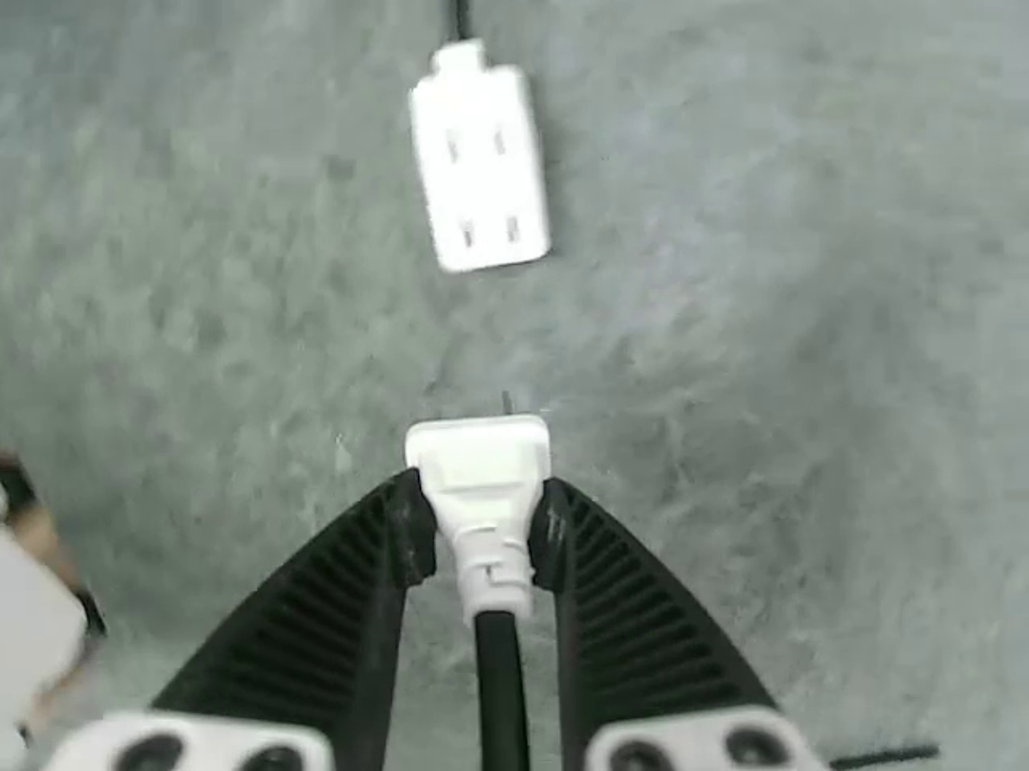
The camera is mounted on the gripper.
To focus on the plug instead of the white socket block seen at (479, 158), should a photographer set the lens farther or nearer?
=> nearer
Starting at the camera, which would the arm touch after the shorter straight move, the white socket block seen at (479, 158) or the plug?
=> the plug
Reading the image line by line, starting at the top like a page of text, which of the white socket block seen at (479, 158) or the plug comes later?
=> the plug
